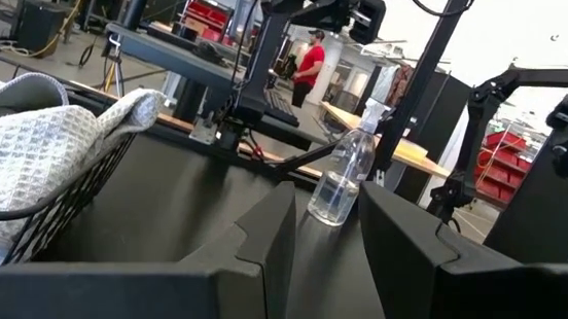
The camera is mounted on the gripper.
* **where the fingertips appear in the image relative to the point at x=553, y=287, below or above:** above
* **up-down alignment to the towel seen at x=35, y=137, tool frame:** 0.9 inches down
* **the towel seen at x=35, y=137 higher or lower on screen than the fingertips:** higher
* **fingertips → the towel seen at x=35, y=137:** 9.1 inches
